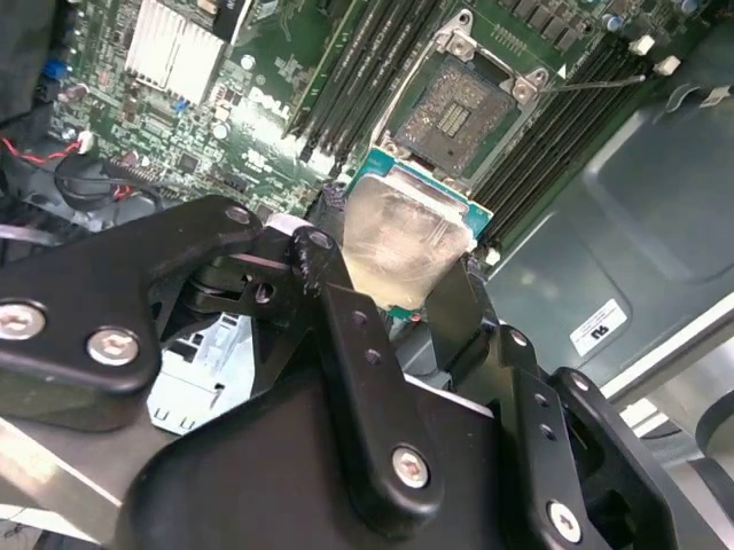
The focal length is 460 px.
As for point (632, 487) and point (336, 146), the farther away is point (336, 146).
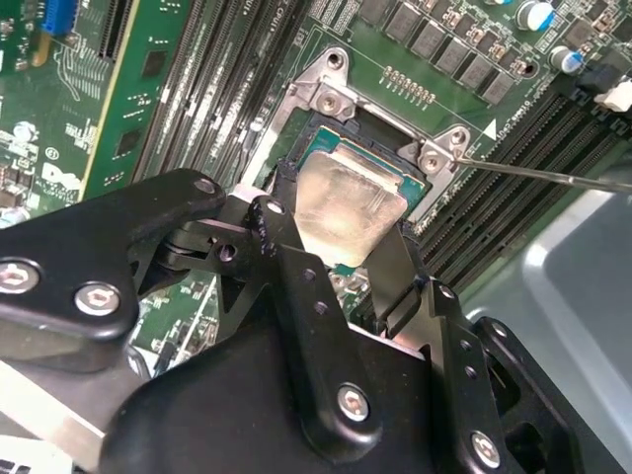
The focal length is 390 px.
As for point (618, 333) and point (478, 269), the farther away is point (478, 269).
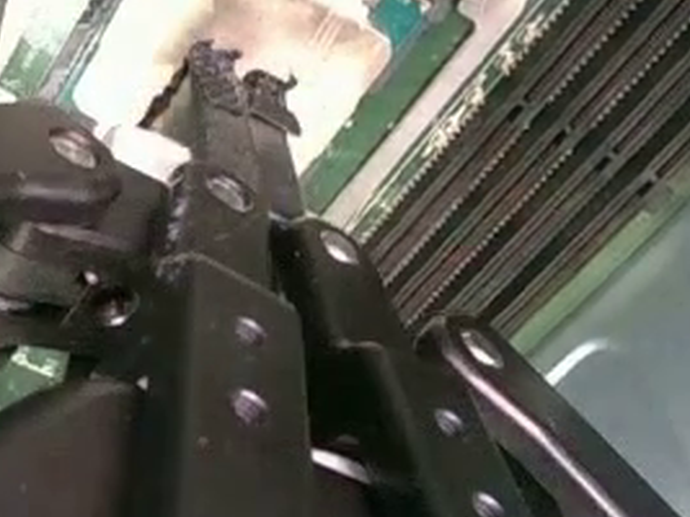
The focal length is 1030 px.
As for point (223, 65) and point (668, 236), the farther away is point (668, 236).
